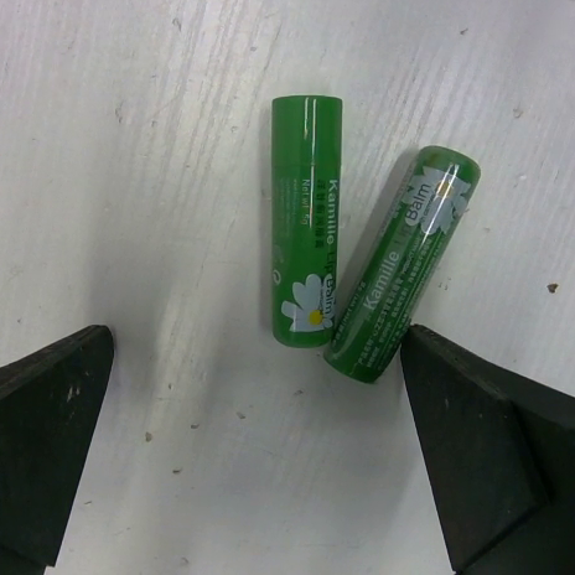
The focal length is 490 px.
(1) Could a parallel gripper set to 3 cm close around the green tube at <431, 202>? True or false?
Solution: true
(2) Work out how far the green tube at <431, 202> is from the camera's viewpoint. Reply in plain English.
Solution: Seen from the camera, the green tube at <431, 202> lies at a depth of 12.8 cm.
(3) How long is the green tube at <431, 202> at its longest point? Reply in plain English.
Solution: Measured end to end, the green tube at <431, 202> is approximately 6.8 cm.
